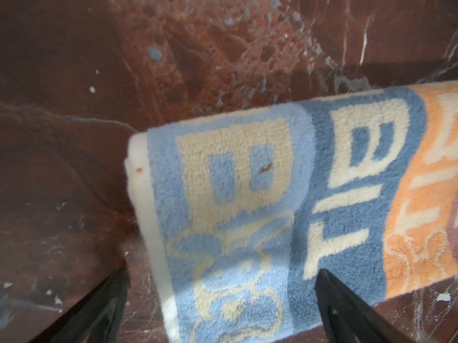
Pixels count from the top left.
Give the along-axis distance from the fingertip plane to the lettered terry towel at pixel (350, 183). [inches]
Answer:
0.7 in
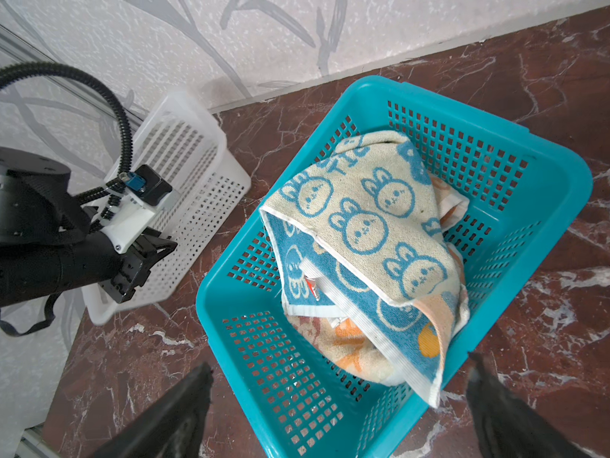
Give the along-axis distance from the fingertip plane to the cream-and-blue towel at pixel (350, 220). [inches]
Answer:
7.7 in
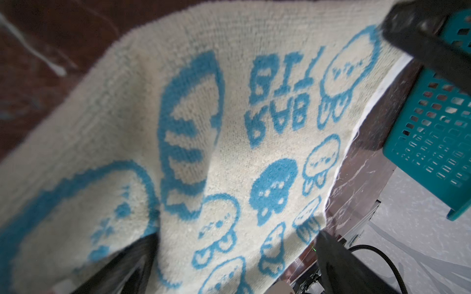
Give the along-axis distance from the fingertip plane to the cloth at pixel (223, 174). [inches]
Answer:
0.7 in
